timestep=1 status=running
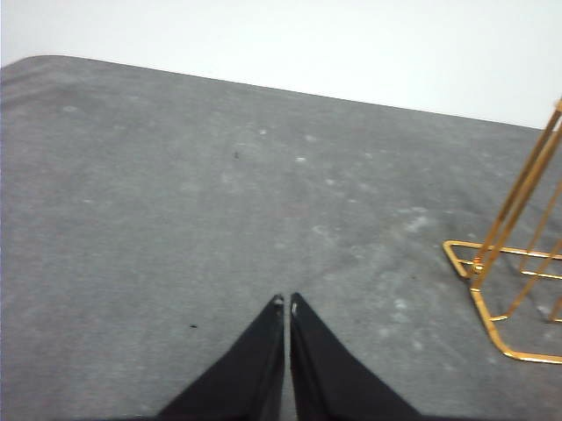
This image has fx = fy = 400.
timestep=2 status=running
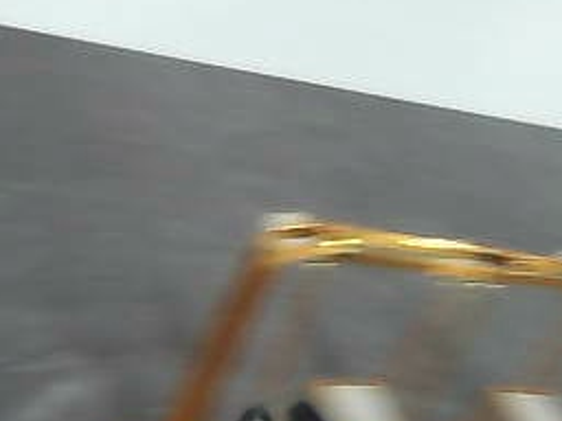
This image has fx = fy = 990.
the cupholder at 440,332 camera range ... 67.4 cm.
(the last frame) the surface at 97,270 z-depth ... 58.5 cm.
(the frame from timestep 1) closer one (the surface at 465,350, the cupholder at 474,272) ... The surface at 465,350.
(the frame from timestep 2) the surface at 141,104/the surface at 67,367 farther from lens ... The surface at 141,104.
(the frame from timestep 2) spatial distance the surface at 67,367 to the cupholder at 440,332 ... 27.0 cm.
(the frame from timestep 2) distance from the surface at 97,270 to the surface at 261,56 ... 35.8 cm.
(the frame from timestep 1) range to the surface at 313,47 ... 68.6 cm.
